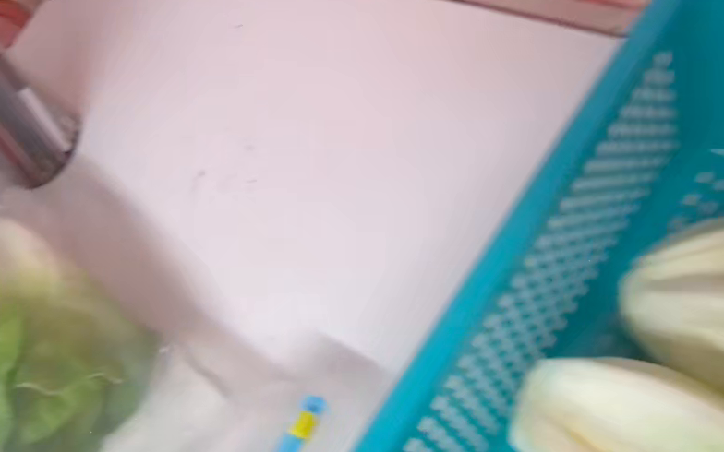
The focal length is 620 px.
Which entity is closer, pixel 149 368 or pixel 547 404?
pixel 547 404

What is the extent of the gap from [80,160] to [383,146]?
0.272 m

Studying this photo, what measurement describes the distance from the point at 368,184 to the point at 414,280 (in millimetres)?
76

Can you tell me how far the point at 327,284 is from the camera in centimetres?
41.9

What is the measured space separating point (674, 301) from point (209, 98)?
1.184 ft

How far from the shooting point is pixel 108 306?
16.23 inches

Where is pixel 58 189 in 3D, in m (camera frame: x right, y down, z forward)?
(-0.269, -0.030, 0.512)

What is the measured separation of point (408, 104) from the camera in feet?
1.506

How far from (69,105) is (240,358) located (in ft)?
0.991

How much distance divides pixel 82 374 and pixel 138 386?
49mm

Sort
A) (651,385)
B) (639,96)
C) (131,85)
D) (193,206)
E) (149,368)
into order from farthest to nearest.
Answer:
(131,85)
(193,206)
(149,368)
(639,96)
(651,385)

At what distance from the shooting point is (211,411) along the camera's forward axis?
1.321ft

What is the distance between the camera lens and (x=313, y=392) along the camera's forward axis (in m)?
0.392

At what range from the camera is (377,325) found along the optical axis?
40.0 cm

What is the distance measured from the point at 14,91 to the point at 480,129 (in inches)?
14.18

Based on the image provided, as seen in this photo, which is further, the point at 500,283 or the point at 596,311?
the point at 596,311

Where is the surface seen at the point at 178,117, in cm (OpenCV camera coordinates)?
(-15.9, -8.7, 50.8)

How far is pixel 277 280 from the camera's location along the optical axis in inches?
16.87

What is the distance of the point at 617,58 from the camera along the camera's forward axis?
317 mm

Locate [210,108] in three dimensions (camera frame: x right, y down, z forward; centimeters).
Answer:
(-13.1, -9.3, 50.4)

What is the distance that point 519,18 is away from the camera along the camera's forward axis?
0.468 m

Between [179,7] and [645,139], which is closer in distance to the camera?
[645,139]

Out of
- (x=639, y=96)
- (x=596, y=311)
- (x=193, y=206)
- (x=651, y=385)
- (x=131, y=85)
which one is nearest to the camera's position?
(x=651, y=385)
